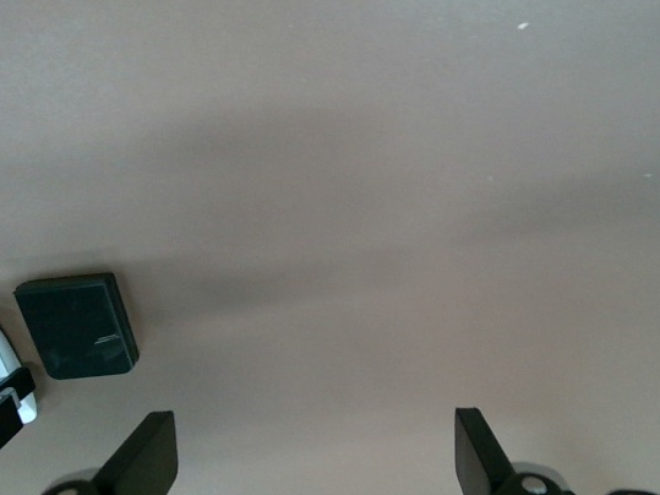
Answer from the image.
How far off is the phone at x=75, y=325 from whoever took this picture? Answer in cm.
Estimated at 36.8 centimetres.
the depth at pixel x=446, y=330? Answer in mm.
About 374 millimetres.
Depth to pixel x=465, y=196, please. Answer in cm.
Looks like 33.3 centimetres.
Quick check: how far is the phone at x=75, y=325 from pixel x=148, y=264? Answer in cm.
Straight line: 7.5 centimetres.
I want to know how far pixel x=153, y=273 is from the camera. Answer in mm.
Close to 367 millimetres.
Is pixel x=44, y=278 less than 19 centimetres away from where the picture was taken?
no
